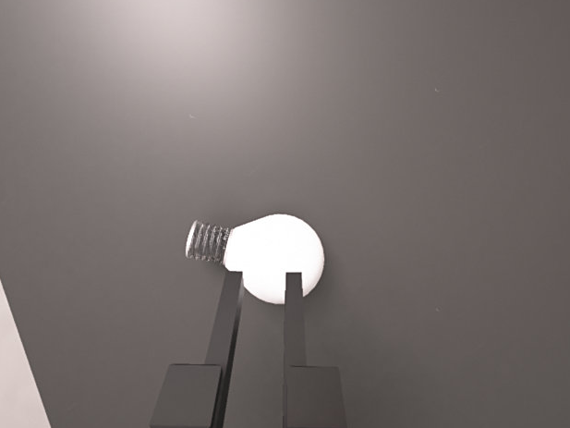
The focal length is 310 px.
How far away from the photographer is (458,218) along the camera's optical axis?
243 mm

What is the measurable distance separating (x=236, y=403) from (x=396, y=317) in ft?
0.513

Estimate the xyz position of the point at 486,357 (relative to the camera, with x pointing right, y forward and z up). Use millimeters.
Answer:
(179, 272, -128)

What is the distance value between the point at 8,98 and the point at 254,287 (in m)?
0.205

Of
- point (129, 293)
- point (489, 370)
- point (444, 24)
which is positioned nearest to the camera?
point (444, 24)

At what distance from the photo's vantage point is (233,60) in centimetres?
21.0

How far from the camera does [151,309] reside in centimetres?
24.3

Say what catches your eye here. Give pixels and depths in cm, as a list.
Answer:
- bulb (262, 252): 18.3 cm

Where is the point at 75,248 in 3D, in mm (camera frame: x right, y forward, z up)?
(-155, 230, -25)

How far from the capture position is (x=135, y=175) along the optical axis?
0.727ft

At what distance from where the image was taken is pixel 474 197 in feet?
0.789

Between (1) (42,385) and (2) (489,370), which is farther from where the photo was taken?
(2) (489,370)

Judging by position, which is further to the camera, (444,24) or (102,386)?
(102,386)

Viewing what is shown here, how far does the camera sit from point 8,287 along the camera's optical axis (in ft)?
0.764

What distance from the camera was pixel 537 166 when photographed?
23.8 centimetres

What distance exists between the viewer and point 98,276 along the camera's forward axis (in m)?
0.235

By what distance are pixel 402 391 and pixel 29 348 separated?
0.313 m

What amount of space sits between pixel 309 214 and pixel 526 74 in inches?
7.33
